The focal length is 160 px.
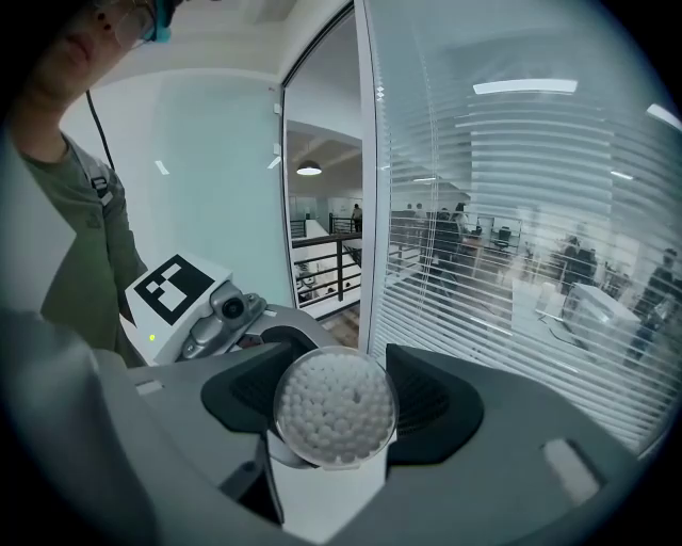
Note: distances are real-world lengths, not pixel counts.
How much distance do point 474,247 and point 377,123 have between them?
410 mm

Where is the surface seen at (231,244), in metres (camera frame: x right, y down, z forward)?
(-0.799, -0.162, 1.026)

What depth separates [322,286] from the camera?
2.042 metres

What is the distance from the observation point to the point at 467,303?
0.310 meters

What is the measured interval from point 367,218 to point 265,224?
94.3 centimetres

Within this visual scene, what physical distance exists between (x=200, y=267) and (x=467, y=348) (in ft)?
1.725

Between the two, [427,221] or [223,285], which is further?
[427,221]

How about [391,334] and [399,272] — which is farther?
[391,334]

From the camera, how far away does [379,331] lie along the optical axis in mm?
556

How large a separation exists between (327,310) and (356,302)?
0.445 m

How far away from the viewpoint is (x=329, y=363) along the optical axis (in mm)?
79

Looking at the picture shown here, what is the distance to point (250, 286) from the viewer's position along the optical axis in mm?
1186

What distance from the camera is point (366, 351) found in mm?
613

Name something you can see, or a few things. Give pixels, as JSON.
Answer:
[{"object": "clear lid", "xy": [336, 406]}]

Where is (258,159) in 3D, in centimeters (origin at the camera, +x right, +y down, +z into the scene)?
(-59.7, -77.0, 94.4)

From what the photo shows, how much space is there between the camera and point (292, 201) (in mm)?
3740

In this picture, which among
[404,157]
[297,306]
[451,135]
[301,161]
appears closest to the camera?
[451,135]

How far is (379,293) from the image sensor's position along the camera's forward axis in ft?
1.706
